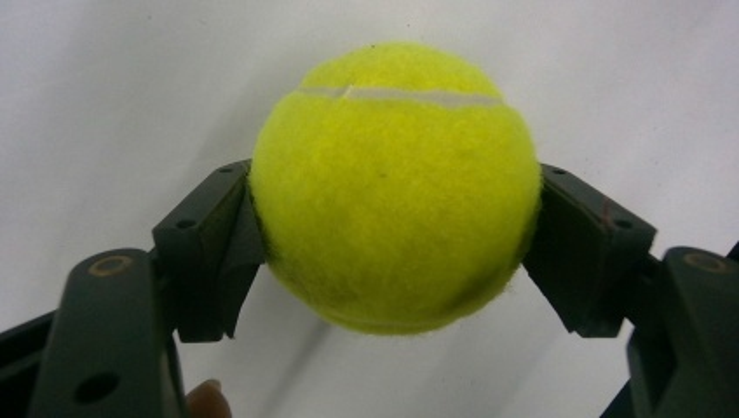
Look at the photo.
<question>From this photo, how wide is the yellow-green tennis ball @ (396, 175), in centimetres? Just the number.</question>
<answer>6.1</answer>
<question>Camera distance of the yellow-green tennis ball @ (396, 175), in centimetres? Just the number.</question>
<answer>6.9</answer>
